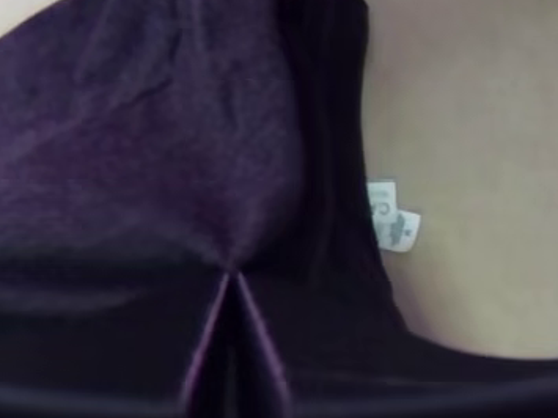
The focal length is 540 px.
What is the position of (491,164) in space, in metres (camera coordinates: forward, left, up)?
(0.201, -0.084, 0.016)

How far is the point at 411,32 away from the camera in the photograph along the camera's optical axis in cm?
20.1

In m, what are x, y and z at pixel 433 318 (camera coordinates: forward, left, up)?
(0.213, -0.063, -0.046)

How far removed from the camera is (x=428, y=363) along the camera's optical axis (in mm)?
54

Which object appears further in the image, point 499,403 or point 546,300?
point 546,300

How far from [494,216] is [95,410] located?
0.633 feet

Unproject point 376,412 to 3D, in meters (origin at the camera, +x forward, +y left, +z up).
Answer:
(0.040, -0.008, -0.016)

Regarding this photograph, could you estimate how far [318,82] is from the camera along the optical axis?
197 millimetres

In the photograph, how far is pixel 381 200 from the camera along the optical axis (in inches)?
8.29

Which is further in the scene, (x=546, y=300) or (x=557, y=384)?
(x=546, y=300)

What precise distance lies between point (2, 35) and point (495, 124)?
0.734ft

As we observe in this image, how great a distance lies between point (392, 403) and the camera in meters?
0.04

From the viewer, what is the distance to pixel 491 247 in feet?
0.67

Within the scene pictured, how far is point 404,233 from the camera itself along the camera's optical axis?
210 millimetres

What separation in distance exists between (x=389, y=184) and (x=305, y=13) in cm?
7.4

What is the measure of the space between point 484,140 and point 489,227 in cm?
3.4

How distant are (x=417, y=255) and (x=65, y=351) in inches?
6.90

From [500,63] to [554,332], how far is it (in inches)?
4.46

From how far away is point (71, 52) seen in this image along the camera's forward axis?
21.2 centimetres

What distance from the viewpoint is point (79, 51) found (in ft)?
0.69
